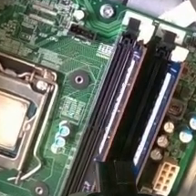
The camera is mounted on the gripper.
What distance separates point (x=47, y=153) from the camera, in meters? 0.225 m
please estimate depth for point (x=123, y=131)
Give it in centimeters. 20.8 cm
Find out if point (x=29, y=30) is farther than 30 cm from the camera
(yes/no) No
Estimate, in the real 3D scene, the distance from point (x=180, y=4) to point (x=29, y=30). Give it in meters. 0.089 m
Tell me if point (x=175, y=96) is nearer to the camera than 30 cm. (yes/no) Yes
